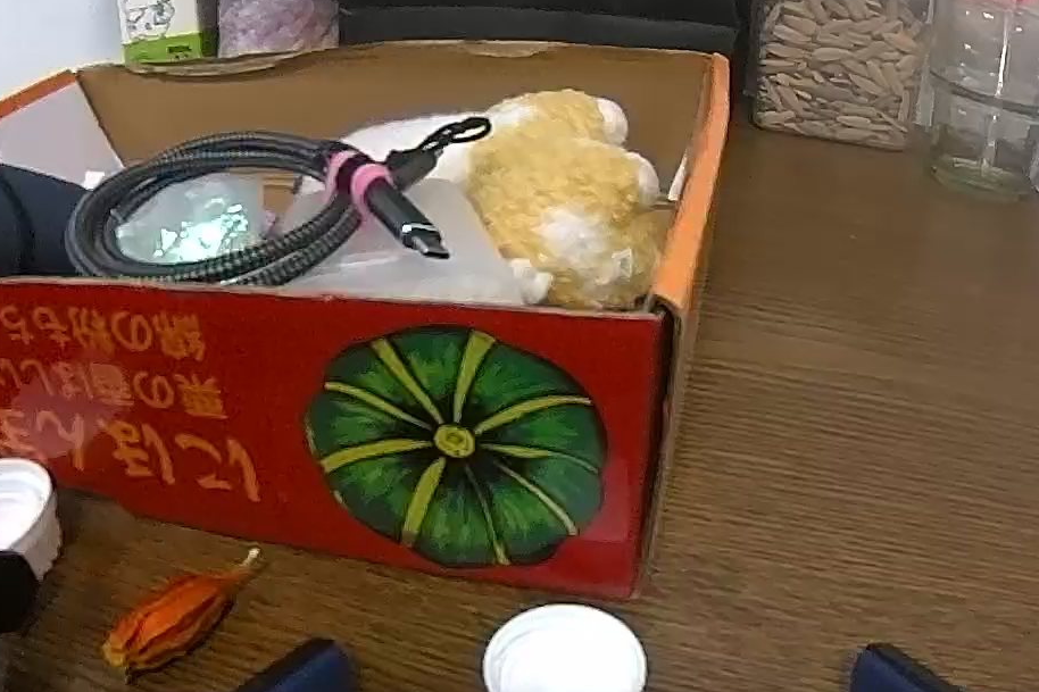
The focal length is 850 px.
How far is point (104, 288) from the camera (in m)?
0.143
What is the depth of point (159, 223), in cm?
21.4
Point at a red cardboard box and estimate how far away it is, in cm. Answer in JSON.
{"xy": [447, 438], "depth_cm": 15.5}
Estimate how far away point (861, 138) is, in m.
0.457
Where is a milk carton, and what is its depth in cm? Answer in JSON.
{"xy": [163, 7], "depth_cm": 51.7}
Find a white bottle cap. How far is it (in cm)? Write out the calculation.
Position in the image: (560, 674)
Edges: (484, 678), (645, 678)
Apparent size = 645 - 484 = 161 px
Real size: about 3.0 cm
Depth = focal length * real size / apparent size = 850 * 3.0 / 161 = 15.8 cm
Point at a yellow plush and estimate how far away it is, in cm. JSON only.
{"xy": [555, 186], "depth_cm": 24.3}
